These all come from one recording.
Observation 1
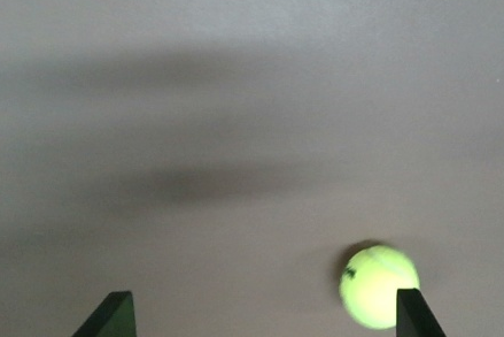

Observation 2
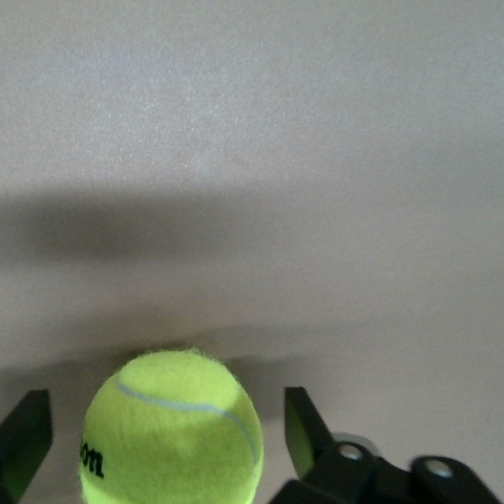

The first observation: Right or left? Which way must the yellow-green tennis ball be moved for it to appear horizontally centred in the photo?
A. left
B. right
A. left
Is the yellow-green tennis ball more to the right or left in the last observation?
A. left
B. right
A. left
